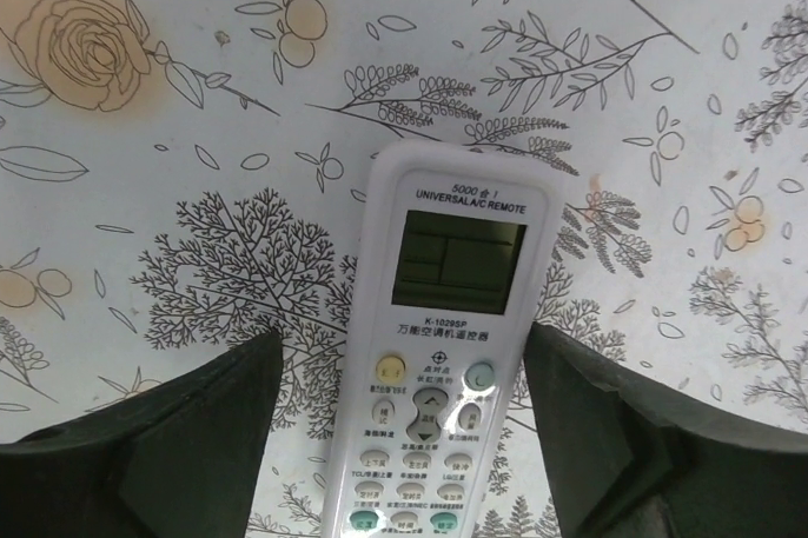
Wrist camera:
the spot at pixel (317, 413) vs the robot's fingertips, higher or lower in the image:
Lower
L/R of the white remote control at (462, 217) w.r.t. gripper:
Right
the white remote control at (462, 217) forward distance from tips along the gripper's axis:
1.9cm
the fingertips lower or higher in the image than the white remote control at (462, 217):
Lower
